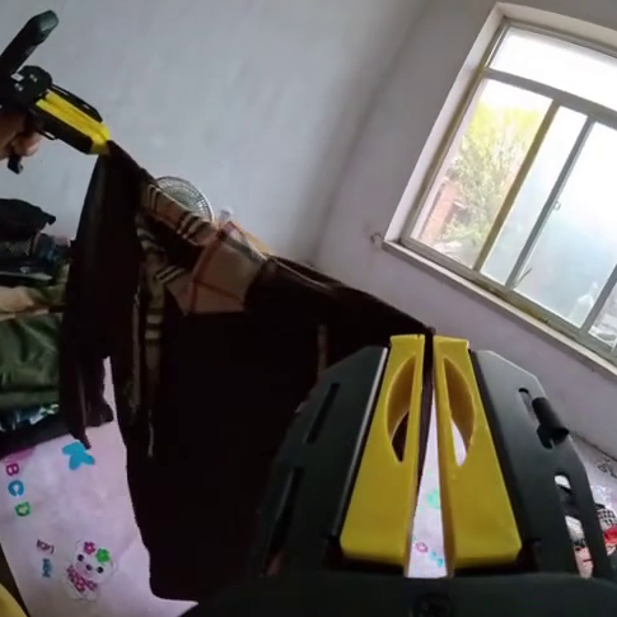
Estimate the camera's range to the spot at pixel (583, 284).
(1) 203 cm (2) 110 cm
(1) 203 cm

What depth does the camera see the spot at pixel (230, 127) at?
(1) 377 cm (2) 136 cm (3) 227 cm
(3) 227 cm

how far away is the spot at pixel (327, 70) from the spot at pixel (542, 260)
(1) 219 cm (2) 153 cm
(1) 219 cm

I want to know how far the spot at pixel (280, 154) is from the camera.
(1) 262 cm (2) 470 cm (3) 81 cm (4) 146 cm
(1) 262 cm

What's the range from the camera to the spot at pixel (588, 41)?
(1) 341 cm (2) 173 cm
(2) 173 cm

